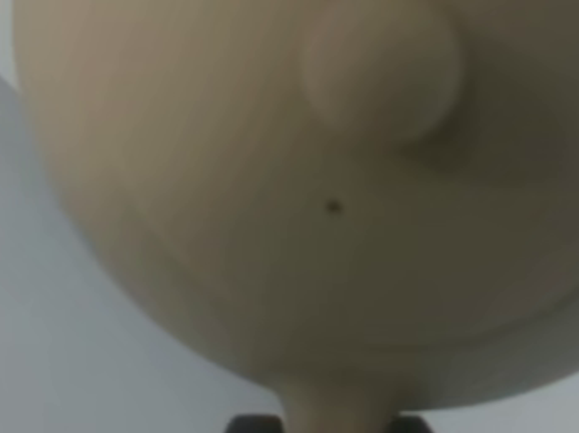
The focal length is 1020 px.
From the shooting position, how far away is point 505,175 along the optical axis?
0.088 meters

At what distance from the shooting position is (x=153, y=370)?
14.56 inches

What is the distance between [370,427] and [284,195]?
26 millimetres

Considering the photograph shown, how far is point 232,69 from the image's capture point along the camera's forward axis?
8.4 cm

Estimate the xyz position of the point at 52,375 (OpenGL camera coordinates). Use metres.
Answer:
(-0.082, -0.055, -0.361)

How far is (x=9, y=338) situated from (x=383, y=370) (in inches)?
11.13

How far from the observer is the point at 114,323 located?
0.365m

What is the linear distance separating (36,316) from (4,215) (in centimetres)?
3.7

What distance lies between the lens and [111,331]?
1.198 ft

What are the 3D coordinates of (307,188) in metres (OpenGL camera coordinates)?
(0.002, 0.002, -0.087)

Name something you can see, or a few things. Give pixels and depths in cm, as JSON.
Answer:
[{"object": "brown teapot", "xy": [395, 81], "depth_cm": 8.1}]

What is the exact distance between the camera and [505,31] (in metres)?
0.083

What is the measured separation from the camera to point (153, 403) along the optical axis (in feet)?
1.215

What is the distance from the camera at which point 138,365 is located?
1.208 ft
